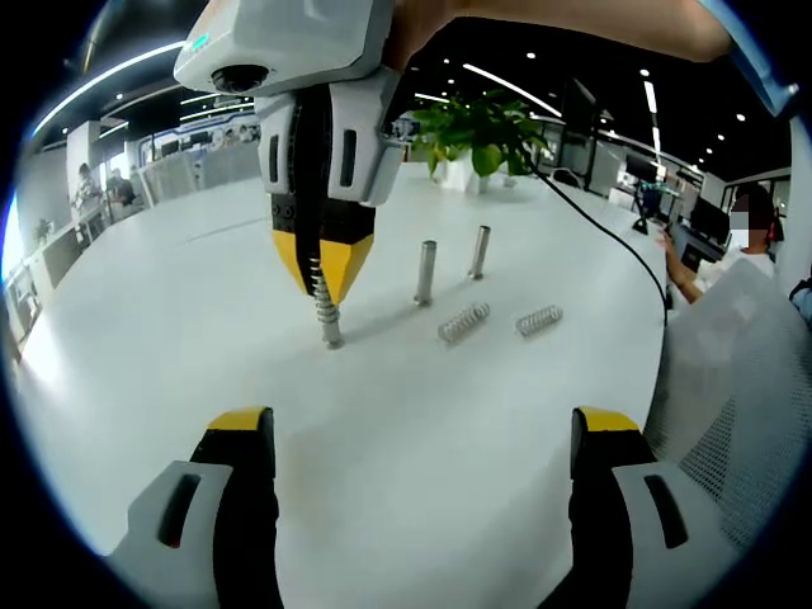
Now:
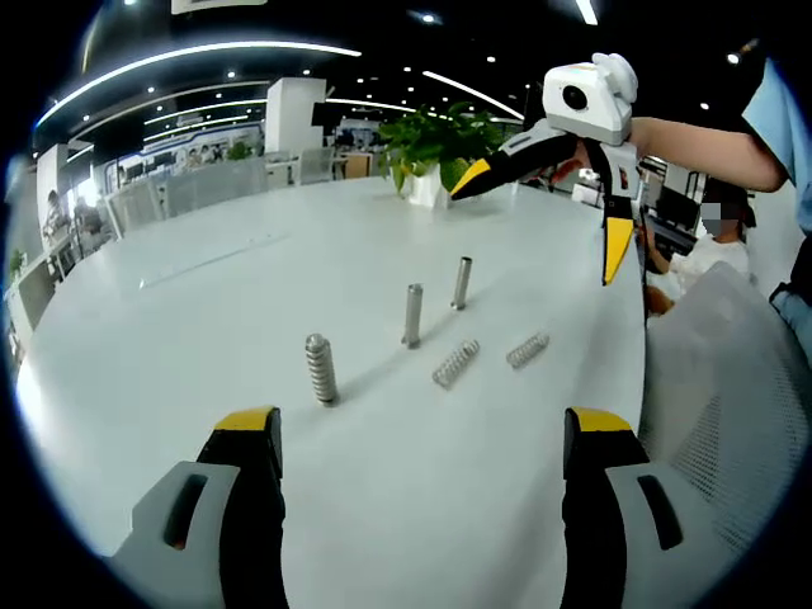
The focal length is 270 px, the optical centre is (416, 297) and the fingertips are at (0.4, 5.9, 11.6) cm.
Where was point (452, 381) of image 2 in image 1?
[458, 338]
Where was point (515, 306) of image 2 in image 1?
[532, 281]
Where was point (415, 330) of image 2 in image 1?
[427, 287]
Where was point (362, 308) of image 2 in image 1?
[380, 270]
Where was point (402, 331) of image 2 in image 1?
[415, 290]
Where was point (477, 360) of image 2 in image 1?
[486, 323]
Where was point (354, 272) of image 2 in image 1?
[379, 240]
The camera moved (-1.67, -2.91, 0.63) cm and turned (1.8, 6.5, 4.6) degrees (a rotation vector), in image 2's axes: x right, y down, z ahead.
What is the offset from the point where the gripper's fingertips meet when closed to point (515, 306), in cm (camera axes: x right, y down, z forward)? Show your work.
Same point in image 1: (532, 281)
Lens distortion: too large to triangulate
Depth by eye ≈ 30.9 cm
Right of the camera ≈ 11.9 cm
Down from the camera ≈ 1.1 cm
From the fingertips = (right, down, depth) - fingertips = (11.9, 1.1, 30.9) - (0.4, 5.9, 11.6) = (11.5, -4.8, 19.3) cm
Would closing now pinch that exact spot? no
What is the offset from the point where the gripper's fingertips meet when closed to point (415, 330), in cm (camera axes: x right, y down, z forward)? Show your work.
Same point in image 1: (427, 287)
Lens distortion: small
With the camera's turn undone = (427, 287) rotated by (-1.8, -6.5, -4.6) degrees = (396, 296)
Shift in y = 296 - 330 = -34 px
Pixels from centre = 296 - 297 = -1 px
Depth = (focal length · move down - pixels from centre · move ahead) / shift = (270 · (-2.91) - (-1) · 0.63) / (-34) = (-785.7 - (-0.63)) / (-34) = -785.07 / (-34) = 23.1 cm
Right of the camera = (x - centre x) · depth / focal length = (415 - 416) · 23.1 / 270 = -0.1 cm
Down from the camera = (y - centre y) · depth / focal length = (330 - 297) · 23.1 / 270 = 2.8 cm
From the fingertips = (right, down, depth) - fingertips = (-0.1, 2.8, 23.1) - (0.4, 5.9, 11.6) = (-0.5, -3.1, 11.5) cm
Would closing now pinch that exact spot? no
